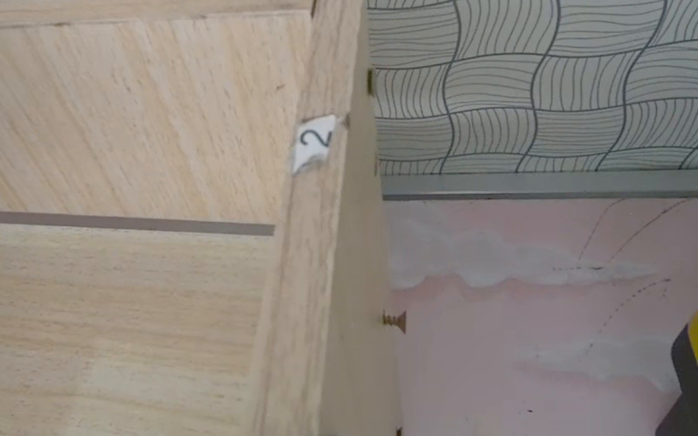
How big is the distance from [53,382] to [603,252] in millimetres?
432

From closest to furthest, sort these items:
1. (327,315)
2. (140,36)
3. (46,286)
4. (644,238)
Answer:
1. (327,315)
2. (140,36)
3. (46,286)
4. (644,238)

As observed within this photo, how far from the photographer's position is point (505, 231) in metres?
0.527

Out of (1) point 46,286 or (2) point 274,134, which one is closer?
(2) point 274,134

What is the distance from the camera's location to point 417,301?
0.498 meters

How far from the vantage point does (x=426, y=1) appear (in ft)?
1.391

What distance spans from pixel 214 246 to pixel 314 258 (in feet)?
0.457

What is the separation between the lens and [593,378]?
45.8 centimetres

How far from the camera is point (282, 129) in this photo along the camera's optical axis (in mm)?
181

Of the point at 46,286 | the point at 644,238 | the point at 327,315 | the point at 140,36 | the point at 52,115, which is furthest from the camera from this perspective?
the point at 644,238

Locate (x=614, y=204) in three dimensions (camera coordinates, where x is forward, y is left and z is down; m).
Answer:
(0.535, -0.219, -0.015)

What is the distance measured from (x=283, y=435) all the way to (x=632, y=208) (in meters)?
0.504

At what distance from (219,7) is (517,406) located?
37.8 centimetres

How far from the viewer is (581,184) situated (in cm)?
54.8

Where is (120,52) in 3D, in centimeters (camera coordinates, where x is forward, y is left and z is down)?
(16.0, 6.7, -4.5)

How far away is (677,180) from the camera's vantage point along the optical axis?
1.786ft

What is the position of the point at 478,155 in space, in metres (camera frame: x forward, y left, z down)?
(0.553, -0.113, -0.056)

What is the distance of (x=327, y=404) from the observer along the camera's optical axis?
9.7cm

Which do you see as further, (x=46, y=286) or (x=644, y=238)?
(x=644, y=238)

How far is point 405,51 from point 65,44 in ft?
1.095

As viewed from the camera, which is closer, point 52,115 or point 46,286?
point 52,115

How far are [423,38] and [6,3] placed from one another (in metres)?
0.337

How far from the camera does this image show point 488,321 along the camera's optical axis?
486mm
